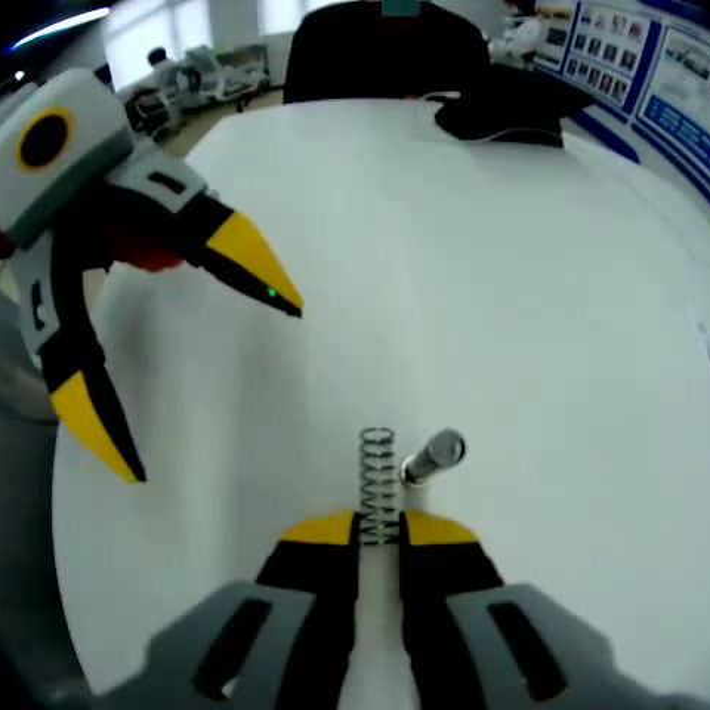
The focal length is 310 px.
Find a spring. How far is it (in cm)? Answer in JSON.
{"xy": [380, 503], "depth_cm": 12.9}
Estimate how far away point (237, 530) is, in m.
0.120
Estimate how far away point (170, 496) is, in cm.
12.3
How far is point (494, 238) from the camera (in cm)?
21.4
